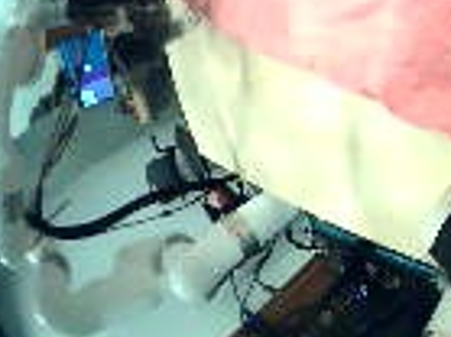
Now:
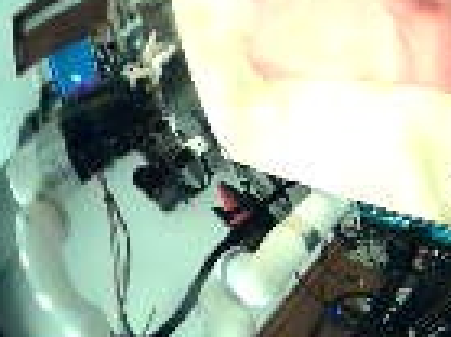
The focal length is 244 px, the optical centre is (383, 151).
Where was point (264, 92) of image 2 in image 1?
[216, 88]
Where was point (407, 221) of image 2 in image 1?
[350, 237]
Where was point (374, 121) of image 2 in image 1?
[293, 118]
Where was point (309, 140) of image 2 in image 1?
[251, 139]
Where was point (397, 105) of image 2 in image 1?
[308, 100]
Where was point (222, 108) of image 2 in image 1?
[192, 104]
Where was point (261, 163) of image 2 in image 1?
[223, 161]
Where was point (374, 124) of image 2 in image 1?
[293, 122]
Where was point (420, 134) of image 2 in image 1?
[332, 134]
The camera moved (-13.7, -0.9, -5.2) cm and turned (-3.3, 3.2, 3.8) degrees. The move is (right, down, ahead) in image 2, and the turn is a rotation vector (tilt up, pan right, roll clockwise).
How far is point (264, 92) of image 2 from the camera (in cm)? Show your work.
Match in image 1: (216, 88)
Lens distortion: too large to triangulate
Estimated depth ≈ 46.5 cm
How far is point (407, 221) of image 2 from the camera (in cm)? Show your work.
Match in image 1: (350, 237)
Lens distortion: small
With the camera's turn undone = (350, 237) rotated by (3.3, -3.2, -3.8) degrees = (342, 225)
Disparity in x = 342 - 407 = -65 px
Pixels from centre = 342 - 383 = -41 px
Depth = (focal length * move right - pixels from centre * move ahead) / disparity = (244 * (-13.7) - (-41) * (-5.2)) / (-65) = (-3342.8 - 213.2) / (-65) = -3556 / (-65) = 54.7 cm
